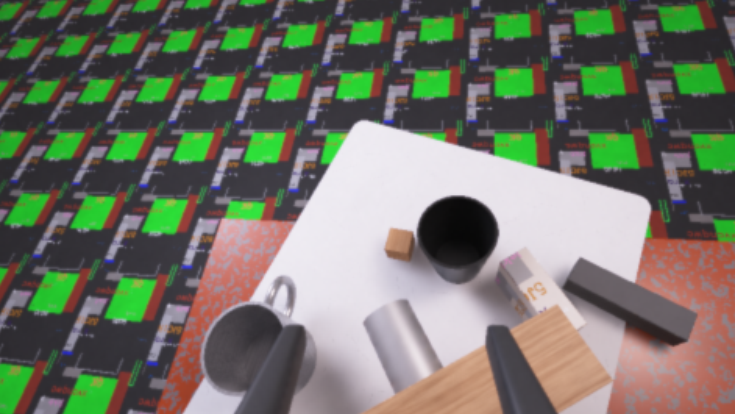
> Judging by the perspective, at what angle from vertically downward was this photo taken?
around 30 degrees
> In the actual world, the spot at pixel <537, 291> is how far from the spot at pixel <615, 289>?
around 8.2 cm
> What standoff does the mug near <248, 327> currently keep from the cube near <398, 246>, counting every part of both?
around 9.9 cm
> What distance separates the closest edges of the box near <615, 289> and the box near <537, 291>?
around 2.3 cm
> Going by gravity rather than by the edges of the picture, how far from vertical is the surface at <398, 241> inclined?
around 90 degrees
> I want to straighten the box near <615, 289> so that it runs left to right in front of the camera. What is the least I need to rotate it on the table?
around 36 degrees
